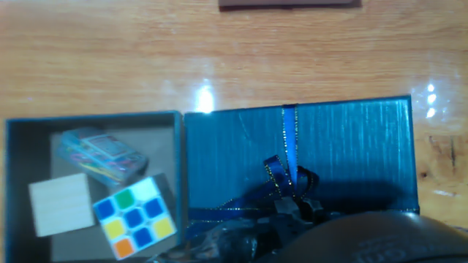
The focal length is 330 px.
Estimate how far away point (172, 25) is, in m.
0.36
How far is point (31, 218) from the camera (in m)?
0.31
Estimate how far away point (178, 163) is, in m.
0.28
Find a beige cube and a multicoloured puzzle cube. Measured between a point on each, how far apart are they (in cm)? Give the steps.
Beige cube: at (62, 204), depth ≈ 29.6 cm
Multicoloured puzzle cube: at (135, 218), depth ≈ 29.2 cm
Difference across the image ≈ 6.7 cm
Depth difference = 29.6 − 29.2 = 0.4 cm
Total distance = √(difference across the image² + depth difference²) = √(6.7² + 0.4²) = 6.7 cm
